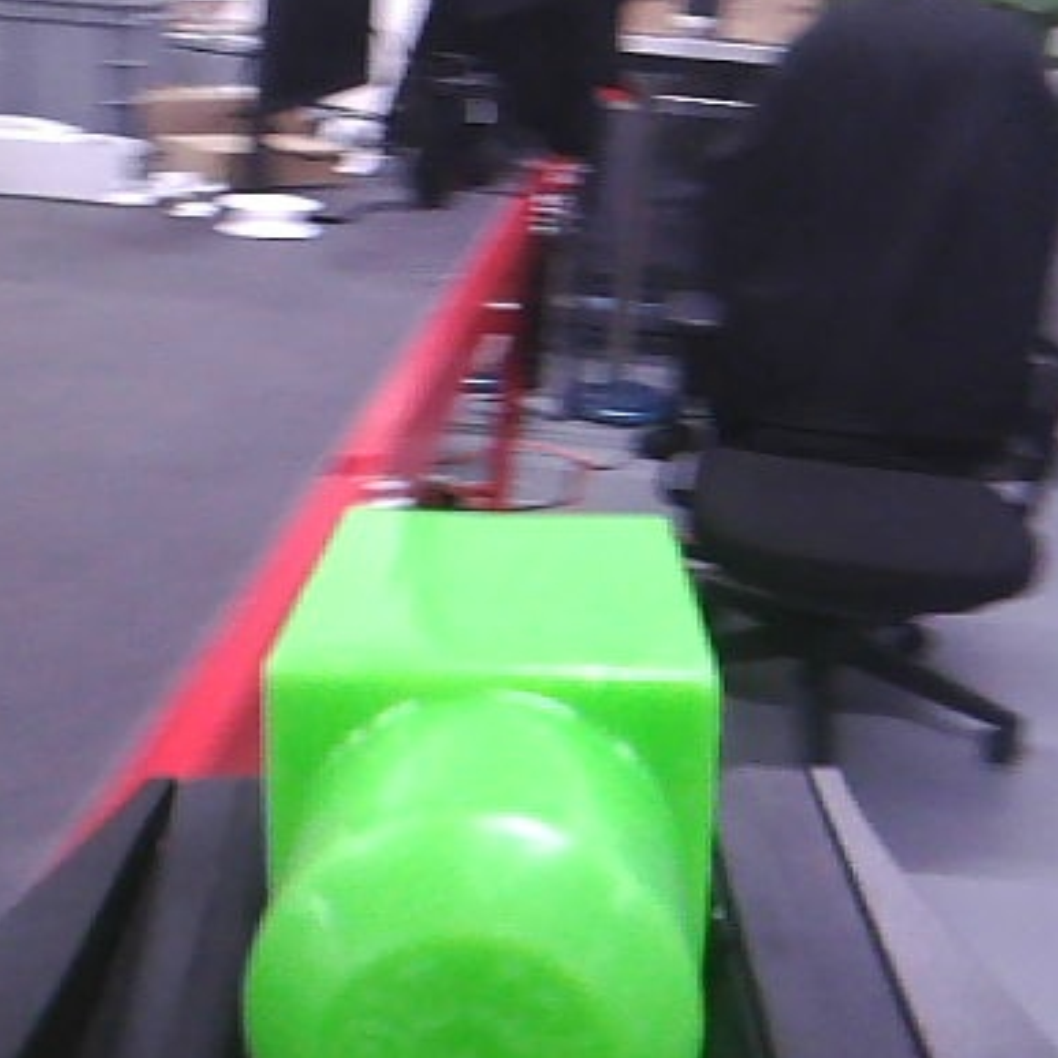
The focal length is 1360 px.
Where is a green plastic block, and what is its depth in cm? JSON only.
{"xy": [477, 1023], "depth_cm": 7.8}
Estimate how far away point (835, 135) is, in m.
2.087
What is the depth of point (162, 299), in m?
1.327
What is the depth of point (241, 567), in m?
0.764
